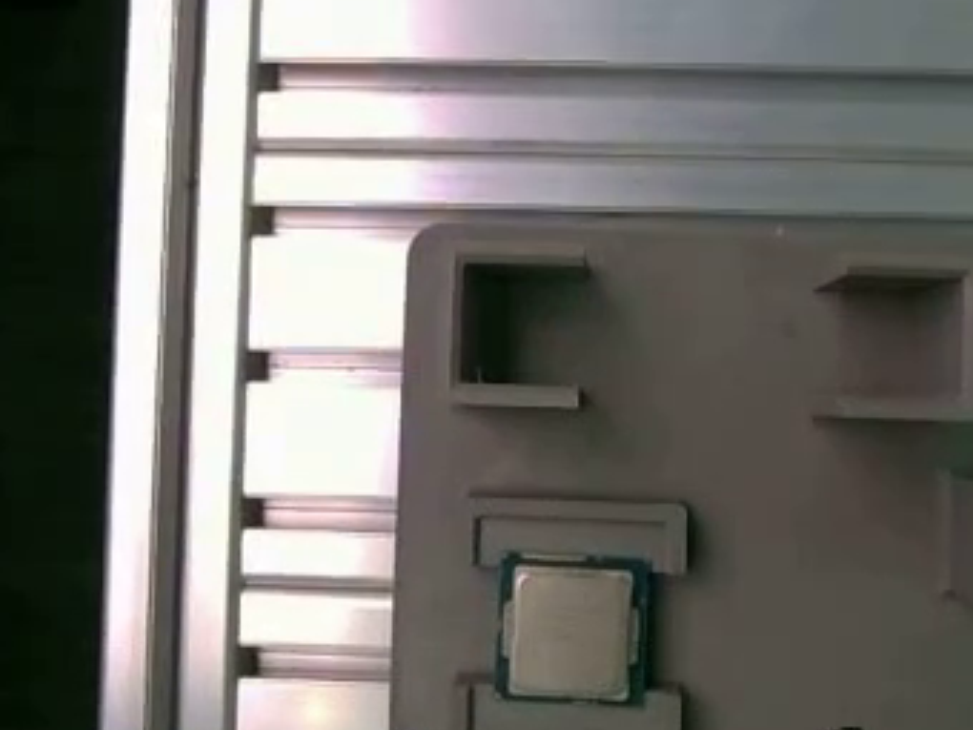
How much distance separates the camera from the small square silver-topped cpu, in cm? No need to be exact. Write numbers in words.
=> twenty-eight centimetres
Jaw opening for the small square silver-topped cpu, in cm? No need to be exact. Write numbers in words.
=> three centimetres
